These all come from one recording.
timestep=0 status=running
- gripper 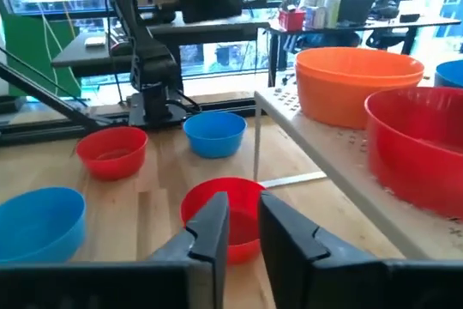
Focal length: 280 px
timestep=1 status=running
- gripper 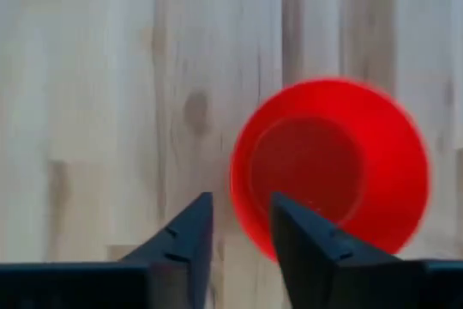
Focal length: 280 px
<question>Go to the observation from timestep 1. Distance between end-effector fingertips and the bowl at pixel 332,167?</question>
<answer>approx 11.0 cm</answer>
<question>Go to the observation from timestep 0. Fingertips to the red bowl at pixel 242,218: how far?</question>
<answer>Approximately 27.9 cm.</answer>
